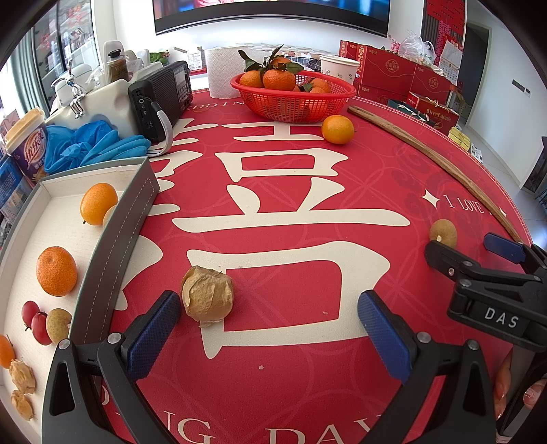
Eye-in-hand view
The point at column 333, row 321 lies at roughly 4 in from the camera.
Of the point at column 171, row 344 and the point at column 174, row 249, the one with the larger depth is the point at column 174, row 249.
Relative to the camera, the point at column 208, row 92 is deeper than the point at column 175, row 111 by 4 in.
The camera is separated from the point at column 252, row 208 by 6 in.
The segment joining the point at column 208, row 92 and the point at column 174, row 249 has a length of 15 in.
